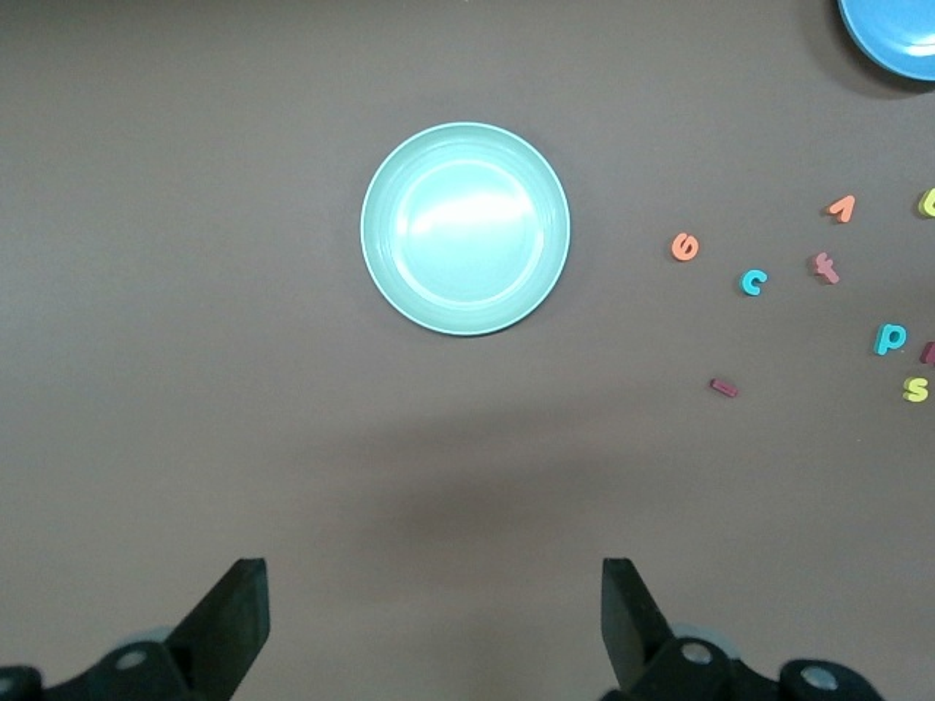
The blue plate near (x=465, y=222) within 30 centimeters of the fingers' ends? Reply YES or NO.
NO.

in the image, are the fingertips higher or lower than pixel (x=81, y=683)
Higher.

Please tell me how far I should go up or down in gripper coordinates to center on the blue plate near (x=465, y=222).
Up by 15.8 centimeters.

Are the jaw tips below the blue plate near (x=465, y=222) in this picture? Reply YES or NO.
YES.

